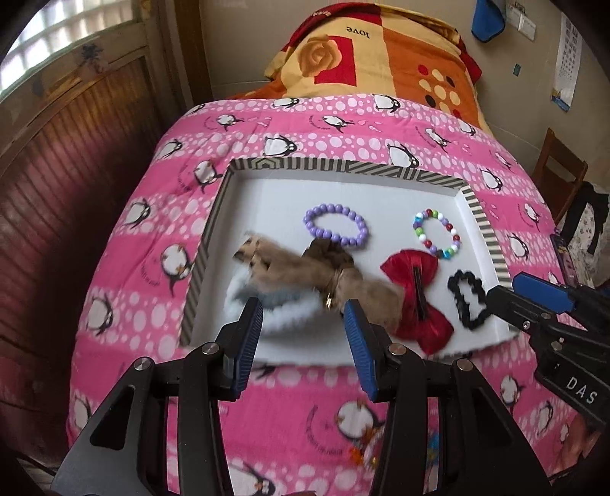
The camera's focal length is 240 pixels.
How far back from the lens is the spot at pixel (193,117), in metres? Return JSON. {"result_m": 0.372}
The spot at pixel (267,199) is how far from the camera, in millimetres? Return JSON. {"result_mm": 280}
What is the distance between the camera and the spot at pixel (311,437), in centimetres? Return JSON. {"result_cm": 15.1}
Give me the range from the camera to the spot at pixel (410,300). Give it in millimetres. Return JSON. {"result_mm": 202}
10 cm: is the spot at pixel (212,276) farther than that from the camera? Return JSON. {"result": true}
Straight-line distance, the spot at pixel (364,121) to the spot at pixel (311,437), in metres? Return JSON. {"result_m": 0.444}
